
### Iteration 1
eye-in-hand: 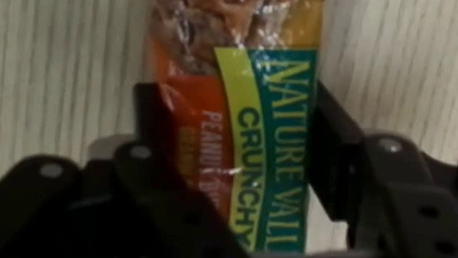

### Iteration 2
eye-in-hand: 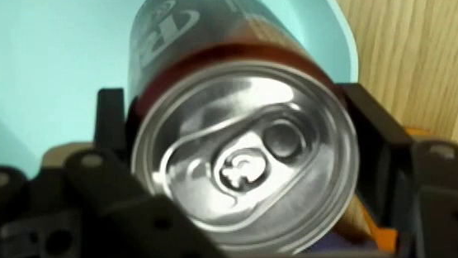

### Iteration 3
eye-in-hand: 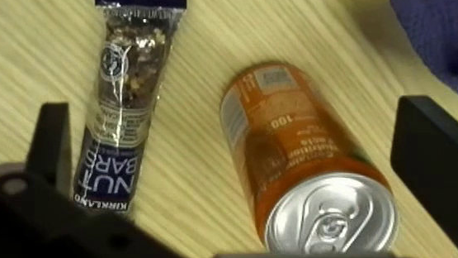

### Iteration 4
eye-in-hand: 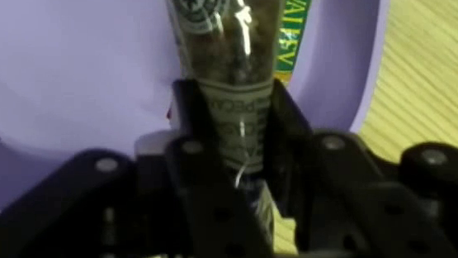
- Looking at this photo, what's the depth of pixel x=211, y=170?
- approx. 117 mm
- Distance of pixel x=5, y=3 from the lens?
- approx. 227 mm
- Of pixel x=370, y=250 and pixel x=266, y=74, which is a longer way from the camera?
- pixel x=266, y=74
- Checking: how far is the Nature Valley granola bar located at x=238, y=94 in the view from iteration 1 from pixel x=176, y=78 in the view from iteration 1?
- approx. 15 mm
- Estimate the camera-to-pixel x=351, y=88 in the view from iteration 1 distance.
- approx. 181 mm
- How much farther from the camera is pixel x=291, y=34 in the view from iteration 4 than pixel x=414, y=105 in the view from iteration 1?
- 43 mm
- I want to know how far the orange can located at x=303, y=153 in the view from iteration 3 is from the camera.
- approx. 256 mm
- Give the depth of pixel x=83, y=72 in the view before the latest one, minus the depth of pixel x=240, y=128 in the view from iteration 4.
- 159 mm
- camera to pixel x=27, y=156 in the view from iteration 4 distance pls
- approx. 253 mm
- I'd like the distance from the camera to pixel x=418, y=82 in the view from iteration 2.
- approx. 349 mm
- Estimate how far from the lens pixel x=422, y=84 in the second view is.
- approx. 351 mm
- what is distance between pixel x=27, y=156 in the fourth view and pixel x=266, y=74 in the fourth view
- approx. 140 mm
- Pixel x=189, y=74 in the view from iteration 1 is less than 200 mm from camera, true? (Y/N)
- Y
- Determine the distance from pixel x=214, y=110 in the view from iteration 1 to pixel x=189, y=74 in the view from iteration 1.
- approx. 11 mm
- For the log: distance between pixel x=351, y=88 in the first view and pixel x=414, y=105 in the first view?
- approx. 18 mm
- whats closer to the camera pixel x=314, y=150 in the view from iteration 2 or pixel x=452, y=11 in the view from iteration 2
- pixel x=314, y=150 in the view from iteration 2
